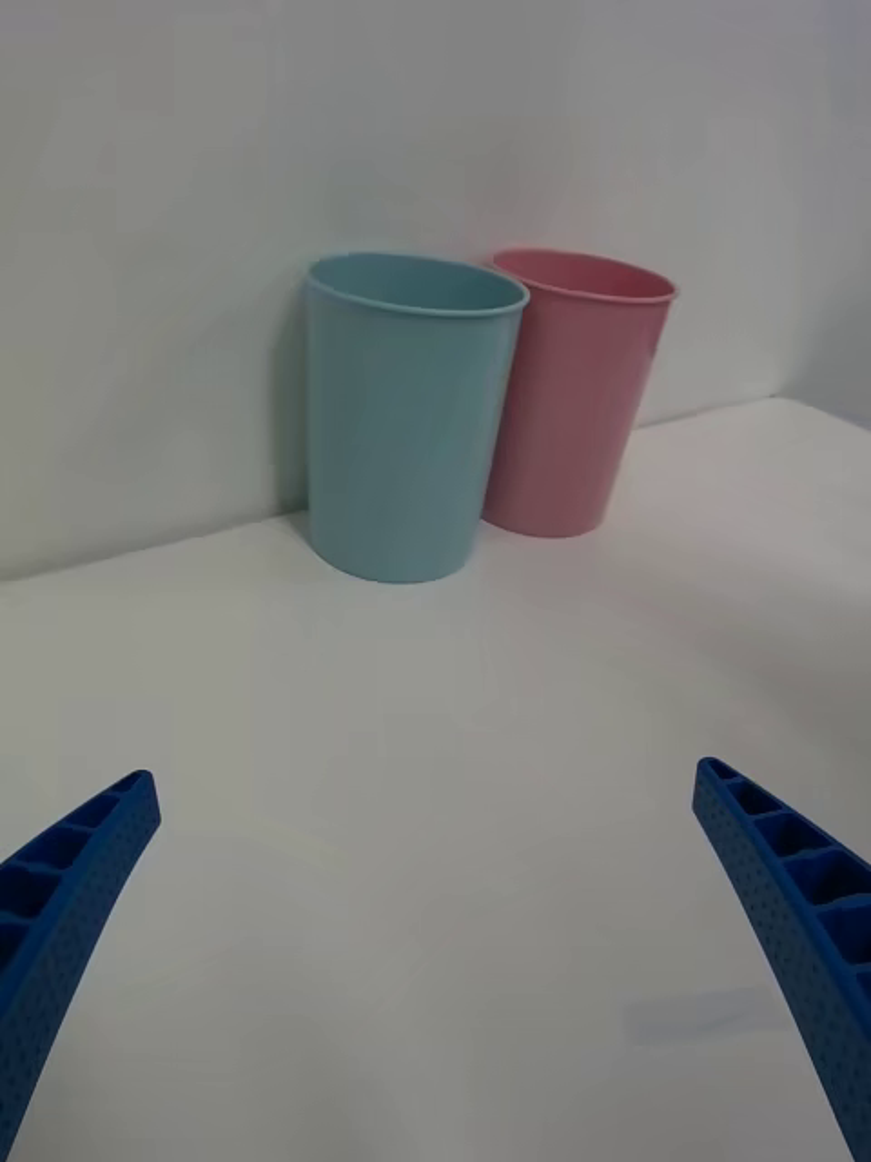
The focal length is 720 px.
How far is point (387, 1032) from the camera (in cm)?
31.2
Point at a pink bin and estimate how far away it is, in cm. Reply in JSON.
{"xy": [585, 349], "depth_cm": 57.0}
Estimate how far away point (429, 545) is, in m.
0.582
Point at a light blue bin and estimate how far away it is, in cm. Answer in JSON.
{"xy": [407, 385], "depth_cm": 49.5}
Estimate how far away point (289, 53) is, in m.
0.463
